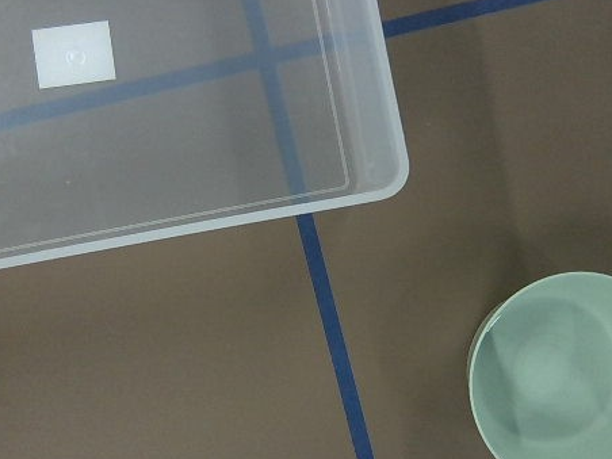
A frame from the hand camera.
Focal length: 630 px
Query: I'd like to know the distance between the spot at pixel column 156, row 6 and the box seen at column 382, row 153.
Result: approximately 6.8 in
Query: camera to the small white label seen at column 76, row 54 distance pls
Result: approximately 14.7 in
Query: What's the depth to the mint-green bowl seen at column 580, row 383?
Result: approximately 14.8 in
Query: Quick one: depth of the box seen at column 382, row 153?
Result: approximately 11.9 in
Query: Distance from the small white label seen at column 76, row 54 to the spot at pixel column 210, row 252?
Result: approximately 5.5 in
